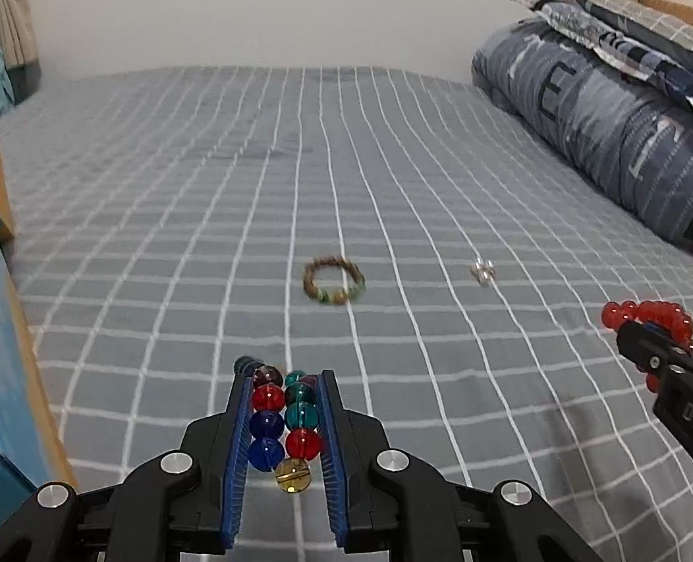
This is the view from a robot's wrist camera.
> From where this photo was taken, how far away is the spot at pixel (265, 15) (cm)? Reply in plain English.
From the lens, the spot at pixel (265, 15) is about 98 cm away.
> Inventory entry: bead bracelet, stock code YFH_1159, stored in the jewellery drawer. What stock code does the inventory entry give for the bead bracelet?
The stock code for the bead bracelet is YFH_1159.
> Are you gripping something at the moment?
Yes, you are.
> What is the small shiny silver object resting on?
The grey checked sheet.
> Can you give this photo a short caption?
Robot gripper holding colourful beads over a bed
